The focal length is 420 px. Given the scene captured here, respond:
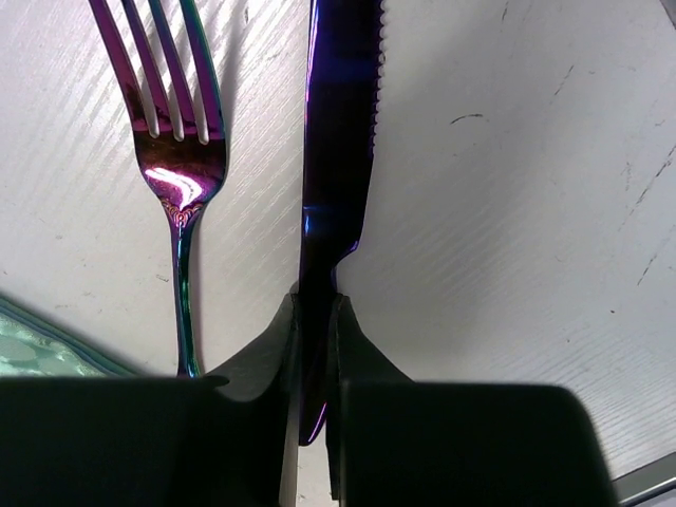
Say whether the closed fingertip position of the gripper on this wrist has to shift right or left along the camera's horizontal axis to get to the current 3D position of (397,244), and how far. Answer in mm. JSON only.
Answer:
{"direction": "right", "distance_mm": 26}

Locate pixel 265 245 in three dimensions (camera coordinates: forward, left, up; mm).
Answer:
(138, 24, 5)

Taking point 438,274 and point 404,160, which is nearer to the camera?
point 404,160

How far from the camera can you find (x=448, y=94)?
0.378 feet

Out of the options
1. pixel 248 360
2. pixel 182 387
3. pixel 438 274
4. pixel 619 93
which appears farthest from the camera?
pixel 438 274

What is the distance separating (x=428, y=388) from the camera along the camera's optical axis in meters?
0.033

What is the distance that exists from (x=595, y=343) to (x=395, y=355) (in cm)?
7.9

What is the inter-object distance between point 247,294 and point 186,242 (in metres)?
0.028

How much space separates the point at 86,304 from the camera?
5.86 inches

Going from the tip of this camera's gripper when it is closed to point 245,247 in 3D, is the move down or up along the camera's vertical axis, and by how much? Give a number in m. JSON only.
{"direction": "up", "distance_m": 0.021}

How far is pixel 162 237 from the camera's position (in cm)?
13.6

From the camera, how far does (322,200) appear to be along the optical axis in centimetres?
12.7

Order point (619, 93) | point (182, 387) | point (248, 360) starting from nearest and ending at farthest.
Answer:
point (182, 387)
point (248, 360)
point (619, 93)

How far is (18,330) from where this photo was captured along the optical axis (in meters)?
0.150

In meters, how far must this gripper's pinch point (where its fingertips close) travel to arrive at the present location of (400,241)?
0.037

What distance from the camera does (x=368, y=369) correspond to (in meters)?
0.083

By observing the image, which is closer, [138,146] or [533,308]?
[138,146]

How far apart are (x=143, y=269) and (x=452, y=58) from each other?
11.8 cm

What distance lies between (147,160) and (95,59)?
2.8 centimetres

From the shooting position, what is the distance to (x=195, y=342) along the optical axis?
0.158 m

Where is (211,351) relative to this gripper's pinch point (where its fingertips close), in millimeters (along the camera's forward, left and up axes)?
(11, 43, -19)

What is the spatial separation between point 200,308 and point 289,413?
0.265 feet

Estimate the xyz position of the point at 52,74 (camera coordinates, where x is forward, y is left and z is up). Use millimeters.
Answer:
(111, 77, 50)

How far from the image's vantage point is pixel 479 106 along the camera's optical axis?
11.7 cm

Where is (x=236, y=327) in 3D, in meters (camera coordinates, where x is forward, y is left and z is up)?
(0.155, 0.038, -0.026)

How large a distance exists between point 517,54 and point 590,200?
0.053 m

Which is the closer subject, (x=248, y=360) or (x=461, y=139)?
(x=248, y=360)
